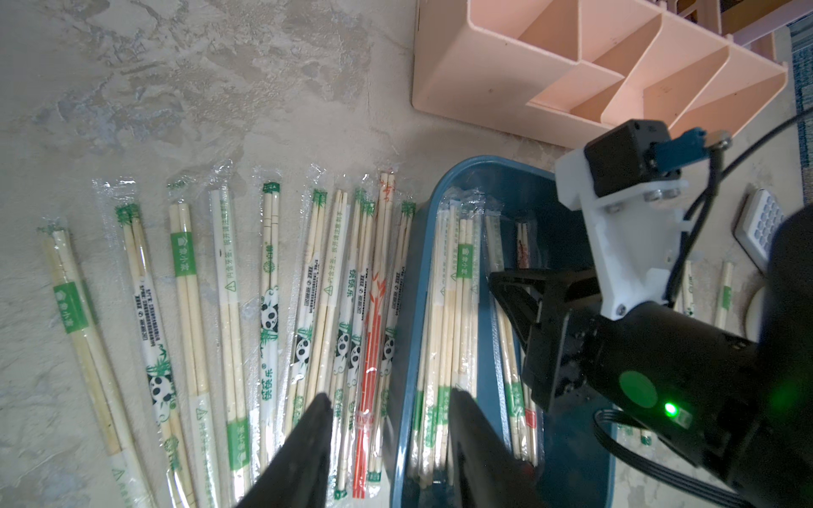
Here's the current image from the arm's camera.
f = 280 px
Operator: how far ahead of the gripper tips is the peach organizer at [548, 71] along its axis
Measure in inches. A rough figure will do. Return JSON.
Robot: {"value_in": 6}
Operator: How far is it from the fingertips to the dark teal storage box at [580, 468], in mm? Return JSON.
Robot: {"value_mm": 218}
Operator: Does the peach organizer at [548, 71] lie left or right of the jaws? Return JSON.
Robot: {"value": "right"}
